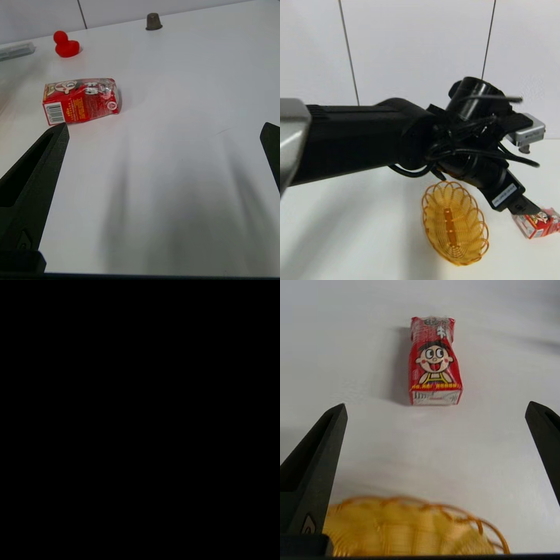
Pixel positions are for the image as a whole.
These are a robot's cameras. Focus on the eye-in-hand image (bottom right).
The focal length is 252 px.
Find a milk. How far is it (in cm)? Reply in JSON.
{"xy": [435, 361], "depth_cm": 22.9}
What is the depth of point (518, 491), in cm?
24.7
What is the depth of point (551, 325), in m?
0.28
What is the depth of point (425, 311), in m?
0.29
